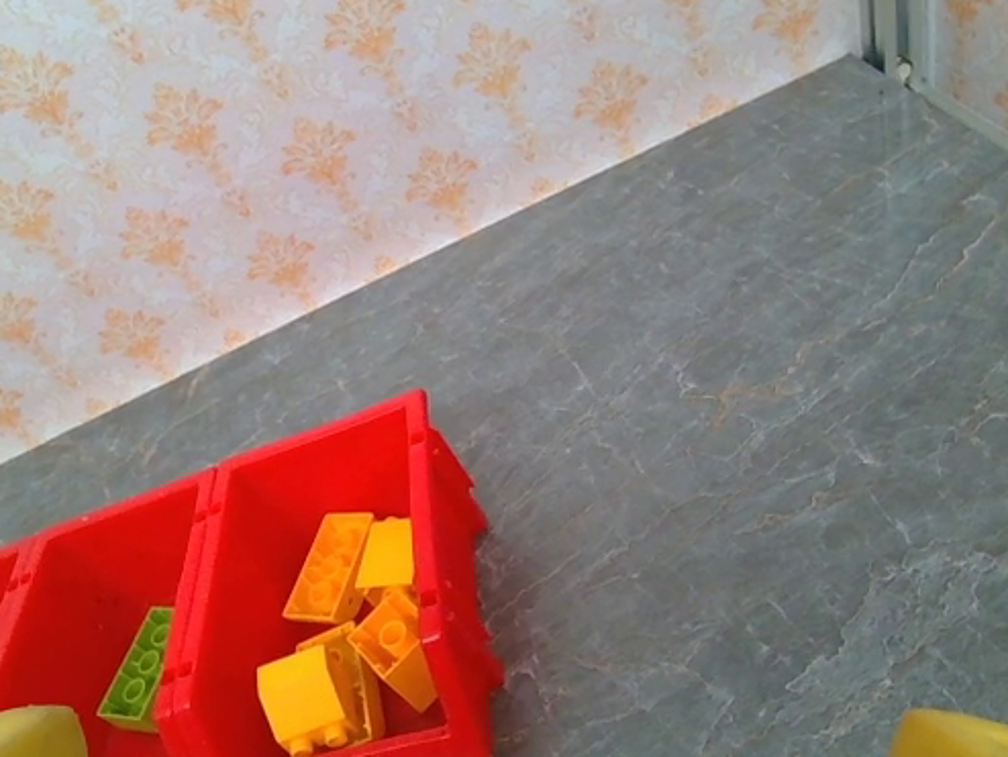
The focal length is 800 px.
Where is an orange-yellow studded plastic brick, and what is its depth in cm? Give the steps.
Location: (307, 688)
Opposite edges: (268, 718), (351, 687)
Size in pixels = sqrt((351 - 268)^2 + (718 - 687)^2) = 89 px
True size: about 3.6 cm
Depth = focal length * true size / size in pixels = 800 * 3.6 / 89 = 32.4 cm
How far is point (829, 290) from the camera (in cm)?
43.8
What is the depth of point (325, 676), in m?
0.336
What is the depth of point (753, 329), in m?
0.442
